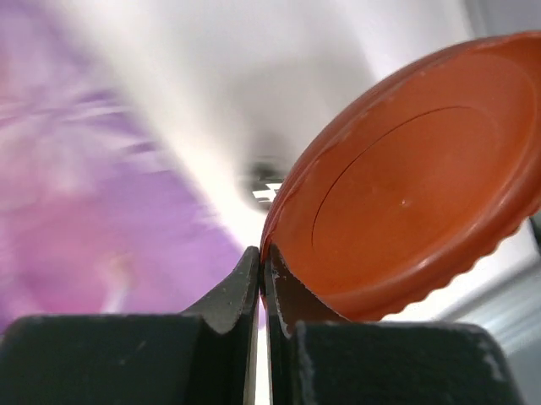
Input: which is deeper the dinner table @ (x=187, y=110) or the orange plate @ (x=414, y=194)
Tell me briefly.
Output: The dinner table is further.
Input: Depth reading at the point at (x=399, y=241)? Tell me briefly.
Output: I'd say 18.7 cm.
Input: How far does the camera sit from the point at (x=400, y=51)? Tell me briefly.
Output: The point at (x=400, y=51) sits about 27.8 cm away.
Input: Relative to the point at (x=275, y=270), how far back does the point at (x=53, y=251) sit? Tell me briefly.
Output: 18.0 cm more distance.
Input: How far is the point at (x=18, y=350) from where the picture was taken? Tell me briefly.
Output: The depth is 3.2 cm.
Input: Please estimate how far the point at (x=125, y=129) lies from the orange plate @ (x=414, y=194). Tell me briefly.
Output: approx 22.1 cm
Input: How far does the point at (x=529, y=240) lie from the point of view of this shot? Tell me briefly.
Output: About 37.0 cm from the camera.
